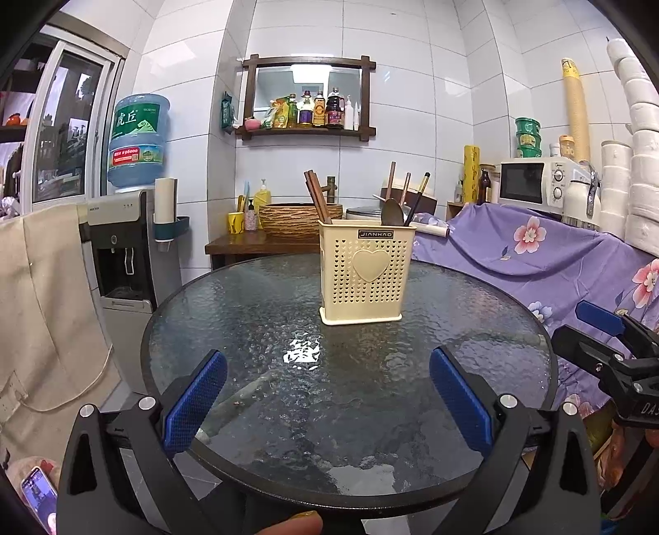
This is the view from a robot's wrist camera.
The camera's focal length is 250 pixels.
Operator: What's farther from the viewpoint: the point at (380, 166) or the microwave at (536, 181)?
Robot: the point at (380, 166)
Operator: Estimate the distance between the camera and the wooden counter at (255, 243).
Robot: roughly 991 millimeters
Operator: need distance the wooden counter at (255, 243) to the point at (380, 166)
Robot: roughly 856 millimeters
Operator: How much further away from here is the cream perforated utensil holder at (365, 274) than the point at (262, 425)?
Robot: roughly 167 millimeters
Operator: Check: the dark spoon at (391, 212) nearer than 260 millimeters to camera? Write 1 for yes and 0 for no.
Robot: 0
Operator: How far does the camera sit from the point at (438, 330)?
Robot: roughly 378 millimeters
